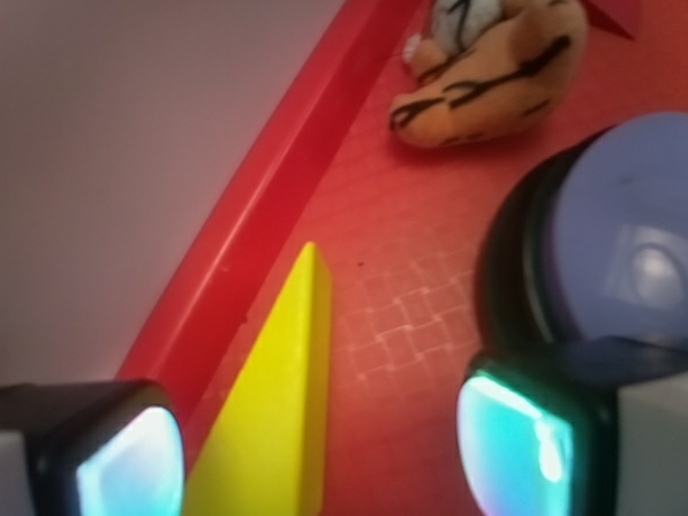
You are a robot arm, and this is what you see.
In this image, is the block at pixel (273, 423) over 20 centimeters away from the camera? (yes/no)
no
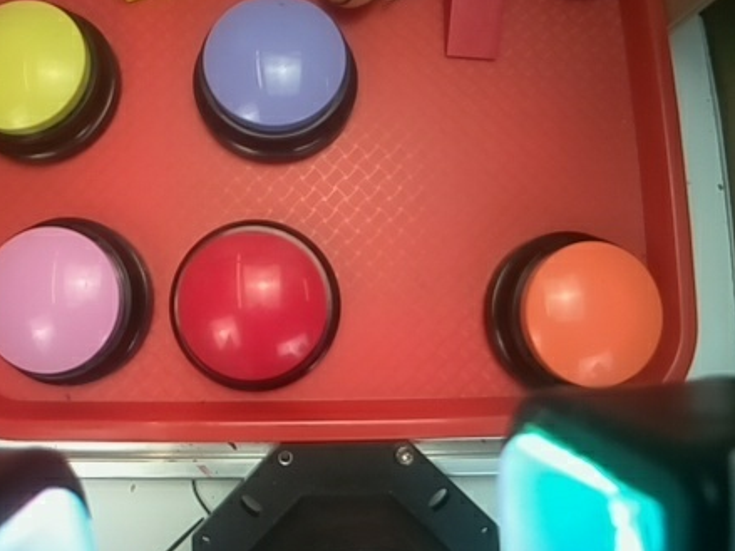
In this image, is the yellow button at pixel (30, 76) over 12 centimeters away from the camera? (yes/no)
yes
